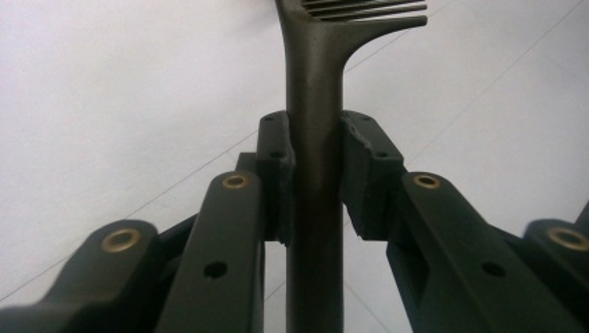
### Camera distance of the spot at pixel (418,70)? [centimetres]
26.7cm.

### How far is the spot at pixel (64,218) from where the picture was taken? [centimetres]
18.0cm.

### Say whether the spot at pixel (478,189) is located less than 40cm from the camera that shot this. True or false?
True.

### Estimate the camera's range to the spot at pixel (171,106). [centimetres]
22.5cm.

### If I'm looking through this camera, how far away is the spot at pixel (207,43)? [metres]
0.257m.

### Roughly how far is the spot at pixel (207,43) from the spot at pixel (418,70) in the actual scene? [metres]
0.187m.

